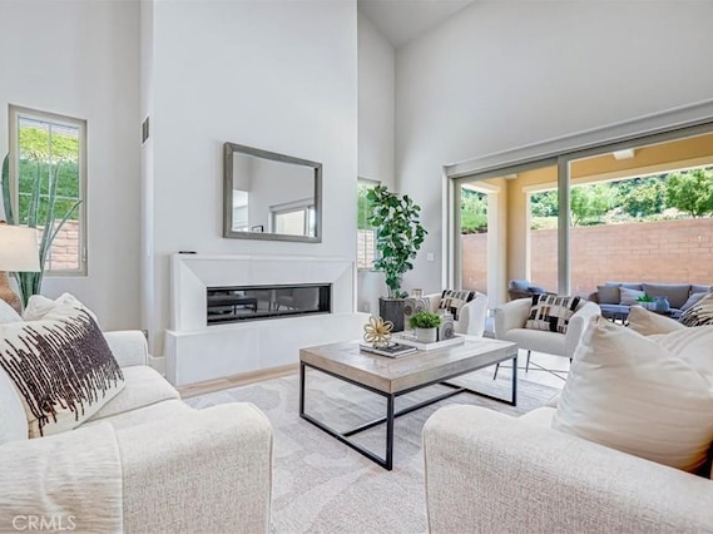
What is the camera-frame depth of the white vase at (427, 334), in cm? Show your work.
Edges: (414, 334), (437, 334)
Actual size parallel to the image plane ≈ 15.6 cm
Size in the image = 437 - 414 = 23 px
Focal length ≈ 370 px
Depth = focal length × actual size / size in the image = 370 × 15.6 / 23 = 251.0 cm
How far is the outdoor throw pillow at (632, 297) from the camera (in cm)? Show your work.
Edges: (619, 294), (645, 294)
Actual size parallel to the image plane ≈ 25.3 cm
Size in the image = 645 - 619 = 26 px
Depth = focal length × actual size / size in the image = 370 × 25.3 / 26 = 360.0 cm
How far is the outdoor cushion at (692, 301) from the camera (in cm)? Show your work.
Edges: (680, 309), (704, 290)
Actual size parallel to the image plane ≈ 26.9 cm
Size in the image = √((704 - 680)² + (309 - 290)²) = 31 px
Depth = focal length × actual size / size in the image = 370 × 26.9 / 31 = 321.1 cm
